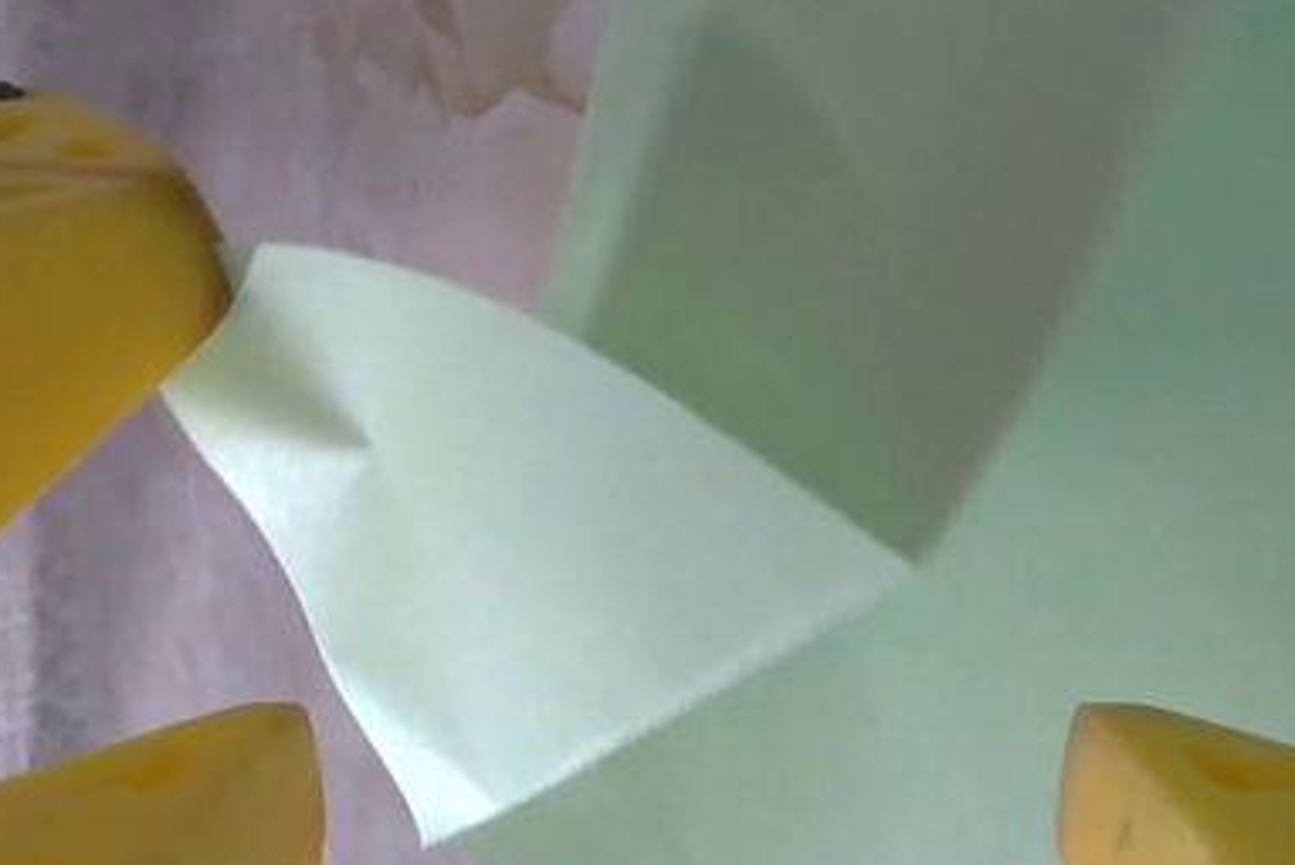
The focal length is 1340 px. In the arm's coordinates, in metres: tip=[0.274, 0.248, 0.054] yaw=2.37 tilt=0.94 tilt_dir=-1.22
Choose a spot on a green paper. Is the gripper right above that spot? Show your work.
Green paper: at (1222, 500)
Spot straight below the gripper: (1068, 629)
Offset right in the image: about 0.014 m
Offset up in the image: about 0.015 m
Image right, in the arm's axes = (cos(yaw), sin(yaw)) = (cos(2.37), sin(2.37)) = (-0.717, 0.697)
Image up, in the arm's axes = (-sin(yaw), cos(yaw)) = (-0.697, -0.717)
Move = offset right * image right + offset up * image up = 0.014 * (-0.717, 0.697) + 0.015 * (-0.697, -0.717) = (-0.020, -0.001) m
New position = tip + move = (0.274, 0.248) + (-0.020, -0.001) = (0.254, 0.247) m
Length of the move = sqrt((-0.020)^2 + (-0.001)^2) = 0.02002 m
Lined up (within 0.02 m)? 0.02002 >= 0.02, so no
